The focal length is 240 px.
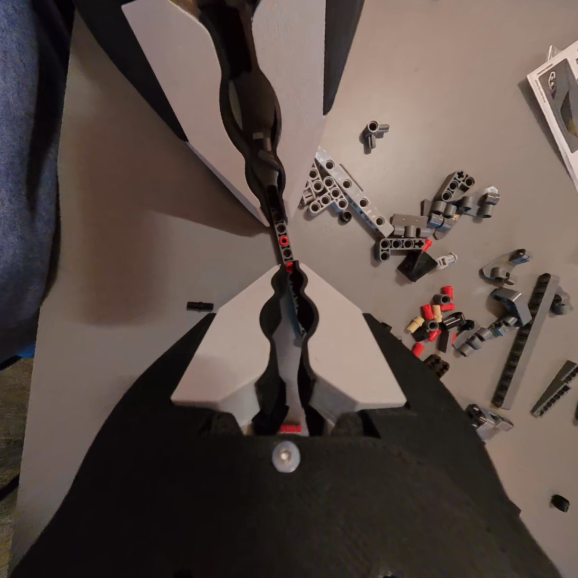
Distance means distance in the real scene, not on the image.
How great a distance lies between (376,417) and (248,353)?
0.040m

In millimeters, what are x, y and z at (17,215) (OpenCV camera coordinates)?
(-144, -39, 128)

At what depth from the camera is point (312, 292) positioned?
10.5cm

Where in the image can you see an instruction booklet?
(556, 103)

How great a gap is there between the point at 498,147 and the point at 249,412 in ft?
0.744

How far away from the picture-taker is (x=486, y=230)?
0.562 feet

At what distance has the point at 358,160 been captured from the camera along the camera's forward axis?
162 millimetres

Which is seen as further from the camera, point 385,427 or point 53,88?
point 53,88

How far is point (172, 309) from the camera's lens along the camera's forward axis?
16.1 cm

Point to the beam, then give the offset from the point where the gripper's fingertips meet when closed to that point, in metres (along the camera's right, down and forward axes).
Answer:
(282, 233), offset (-0.005, -0.021, 0.003)

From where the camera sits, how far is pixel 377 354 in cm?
7.7

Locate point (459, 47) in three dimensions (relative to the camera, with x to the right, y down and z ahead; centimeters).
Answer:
(11.2, -15.9, 16.0)

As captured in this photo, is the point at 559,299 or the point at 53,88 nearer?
the point at 53,88

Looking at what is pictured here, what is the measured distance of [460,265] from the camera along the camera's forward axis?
17.2 centimetres

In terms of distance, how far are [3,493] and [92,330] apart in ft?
3.360

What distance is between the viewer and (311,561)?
3.7 cm

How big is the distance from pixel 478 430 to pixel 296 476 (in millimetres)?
190

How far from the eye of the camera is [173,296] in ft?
0.526
